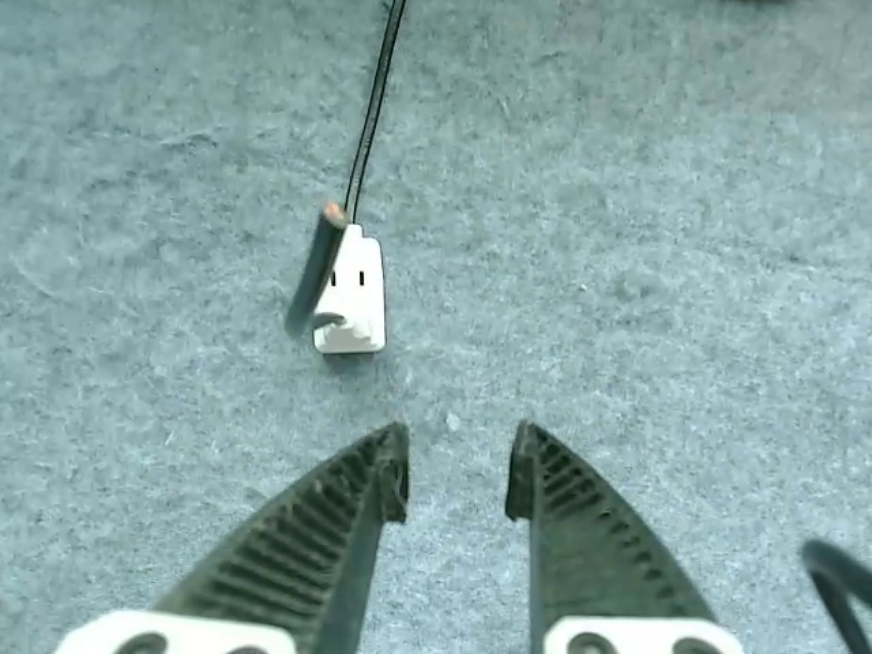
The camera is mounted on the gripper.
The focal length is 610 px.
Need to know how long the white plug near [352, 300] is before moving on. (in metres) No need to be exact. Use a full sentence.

The maximum extent of the white plug near [352, 300] is roughly 0.06 metres.

